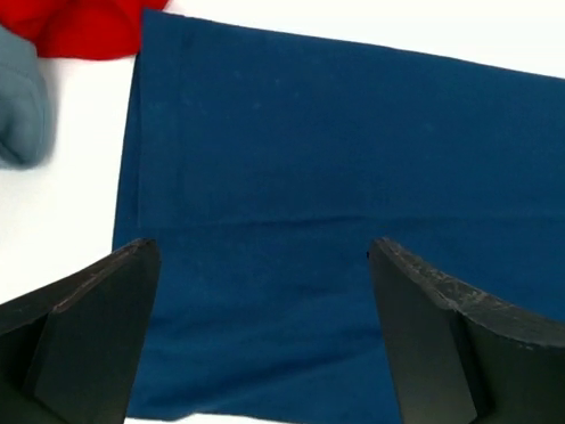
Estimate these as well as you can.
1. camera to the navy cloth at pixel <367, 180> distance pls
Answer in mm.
296 millimetres
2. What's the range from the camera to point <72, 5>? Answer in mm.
266 millimetres
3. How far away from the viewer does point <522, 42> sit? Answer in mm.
288 millimetres
